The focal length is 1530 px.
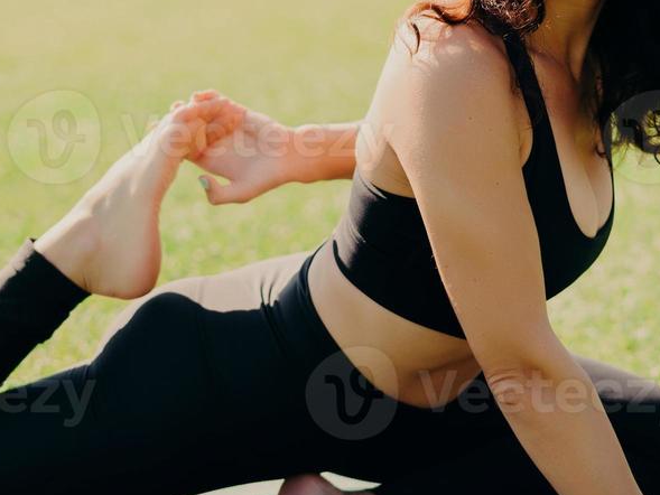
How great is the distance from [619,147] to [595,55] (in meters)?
0.21

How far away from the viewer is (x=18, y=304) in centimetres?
254

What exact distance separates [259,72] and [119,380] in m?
6.37

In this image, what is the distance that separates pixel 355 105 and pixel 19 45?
10.6 feet

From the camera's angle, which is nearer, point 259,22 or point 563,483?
point 563,483

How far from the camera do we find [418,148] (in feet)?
7.10

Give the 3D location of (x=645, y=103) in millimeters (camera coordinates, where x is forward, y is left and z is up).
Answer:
(2461, -515, 234)

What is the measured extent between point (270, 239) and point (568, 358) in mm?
3084

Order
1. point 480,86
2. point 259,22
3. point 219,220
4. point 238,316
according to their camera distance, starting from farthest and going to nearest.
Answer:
point 259,22
point 219,220
point 238,316
point 480,86

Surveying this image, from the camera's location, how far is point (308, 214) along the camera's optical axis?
5.60 meters

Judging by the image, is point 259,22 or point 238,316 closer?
point 238,316

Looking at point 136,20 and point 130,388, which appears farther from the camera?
point 136,20

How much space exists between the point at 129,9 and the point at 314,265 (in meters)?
9.84

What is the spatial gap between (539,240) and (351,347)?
366 mm

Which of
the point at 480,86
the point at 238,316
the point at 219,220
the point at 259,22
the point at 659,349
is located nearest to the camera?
the point at 480,86

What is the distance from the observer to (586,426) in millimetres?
2240

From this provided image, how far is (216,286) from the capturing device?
266cm

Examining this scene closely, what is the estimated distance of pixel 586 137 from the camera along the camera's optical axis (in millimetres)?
2399

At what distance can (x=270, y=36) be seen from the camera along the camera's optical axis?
10.3 meters

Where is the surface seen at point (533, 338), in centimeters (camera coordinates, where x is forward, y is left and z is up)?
(221, -30, -13)

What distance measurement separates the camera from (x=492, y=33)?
2207 mm

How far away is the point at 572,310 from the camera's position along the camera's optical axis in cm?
447

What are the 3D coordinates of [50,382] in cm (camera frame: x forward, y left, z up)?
(252, 45, -22)
